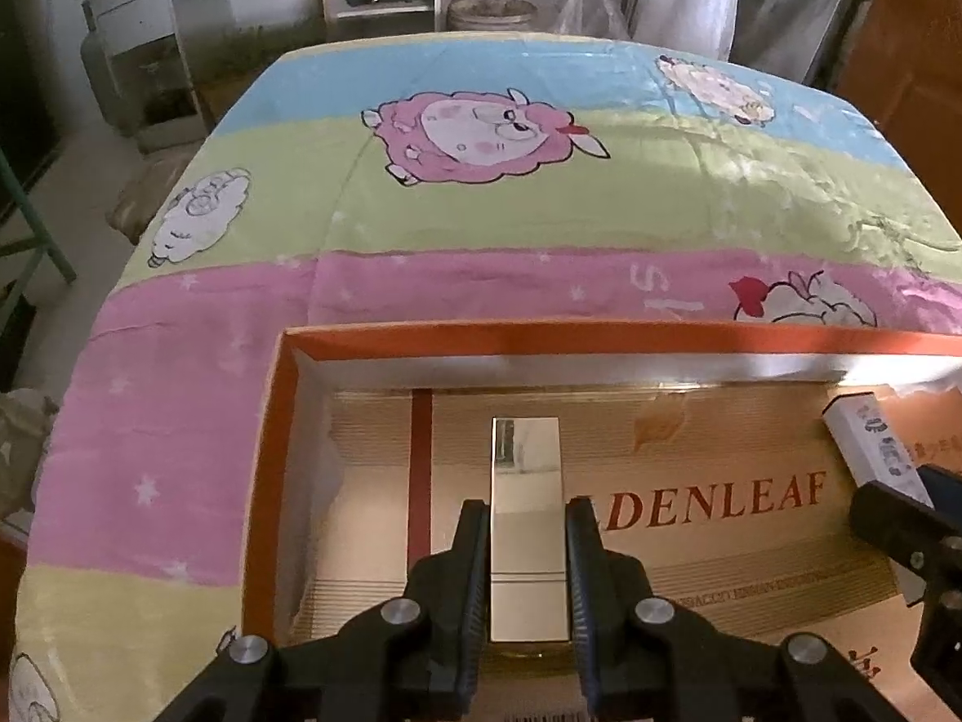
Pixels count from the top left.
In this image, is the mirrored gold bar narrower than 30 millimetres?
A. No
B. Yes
B
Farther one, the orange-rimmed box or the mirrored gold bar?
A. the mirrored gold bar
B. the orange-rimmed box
B
